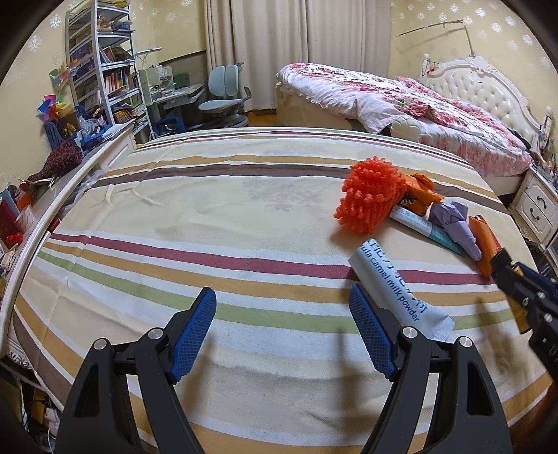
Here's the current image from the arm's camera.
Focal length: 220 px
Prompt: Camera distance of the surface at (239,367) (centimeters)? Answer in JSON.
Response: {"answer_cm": 10.8}

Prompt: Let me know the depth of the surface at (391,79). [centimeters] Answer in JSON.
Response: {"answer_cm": 166.5}

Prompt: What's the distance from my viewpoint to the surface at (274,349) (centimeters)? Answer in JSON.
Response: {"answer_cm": 11.6}

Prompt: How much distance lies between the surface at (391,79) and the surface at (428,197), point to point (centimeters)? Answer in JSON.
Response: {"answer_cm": 249.1}

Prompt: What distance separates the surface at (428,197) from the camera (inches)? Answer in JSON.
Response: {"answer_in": 6.6}

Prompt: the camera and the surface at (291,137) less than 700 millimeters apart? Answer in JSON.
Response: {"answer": true}

